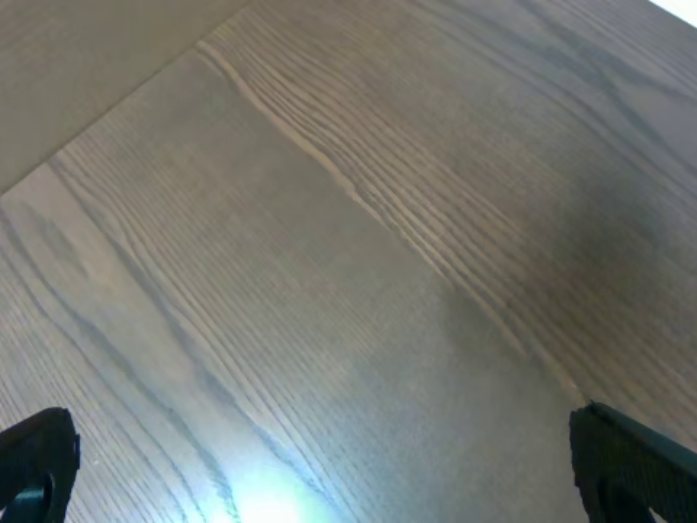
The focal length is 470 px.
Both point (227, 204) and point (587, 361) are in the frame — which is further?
point (227, 204)

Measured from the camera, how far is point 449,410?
362 millimetres

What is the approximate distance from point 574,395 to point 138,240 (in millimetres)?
393

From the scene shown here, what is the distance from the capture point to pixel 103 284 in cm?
42.3

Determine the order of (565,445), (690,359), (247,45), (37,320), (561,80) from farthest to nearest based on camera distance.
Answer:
(247,45), (561,80), (37,320), (690,359), (565,445)

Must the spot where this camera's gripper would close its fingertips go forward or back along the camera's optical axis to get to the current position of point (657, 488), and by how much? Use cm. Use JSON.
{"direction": "back", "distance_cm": 3.2}

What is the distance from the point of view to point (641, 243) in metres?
0.390

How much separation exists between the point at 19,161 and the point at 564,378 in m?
0.536

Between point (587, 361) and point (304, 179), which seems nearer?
point (587, 361)

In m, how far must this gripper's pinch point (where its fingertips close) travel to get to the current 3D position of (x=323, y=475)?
0.290

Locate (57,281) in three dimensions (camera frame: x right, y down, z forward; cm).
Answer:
(-26.8, 1.8, 42.8)

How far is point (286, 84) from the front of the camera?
1.558ft

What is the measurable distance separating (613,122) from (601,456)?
43.4 centimetres

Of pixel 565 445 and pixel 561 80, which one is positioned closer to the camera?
pixel 565 445

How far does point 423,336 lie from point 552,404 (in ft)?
0.355

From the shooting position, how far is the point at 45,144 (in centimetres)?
46.7

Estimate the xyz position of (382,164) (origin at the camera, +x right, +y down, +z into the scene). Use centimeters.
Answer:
(3.1, -8.9, 43.5)

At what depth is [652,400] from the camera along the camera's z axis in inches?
13.81

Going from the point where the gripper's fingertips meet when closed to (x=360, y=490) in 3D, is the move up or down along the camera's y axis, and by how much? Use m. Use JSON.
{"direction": "down", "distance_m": 0.136}

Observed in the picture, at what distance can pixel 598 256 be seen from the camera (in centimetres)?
39.0

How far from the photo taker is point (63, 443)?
8.2 cm

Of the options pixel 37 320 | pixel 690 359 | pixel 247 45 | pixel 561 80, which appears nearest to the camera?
pixel 690 359

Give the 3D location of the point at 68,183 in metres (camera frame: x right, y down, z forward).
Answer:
(-0.278, -0.077, 0.462)

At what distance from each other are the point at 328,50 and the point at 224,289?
0.880 ft

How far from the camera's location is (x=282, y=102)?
469 mm

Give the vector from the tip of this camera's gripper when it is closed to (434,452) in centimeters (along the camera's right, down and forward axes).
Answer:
(6.7, 10.9, 25.8)

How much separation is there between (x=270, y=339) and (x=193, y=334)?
0.067 meters
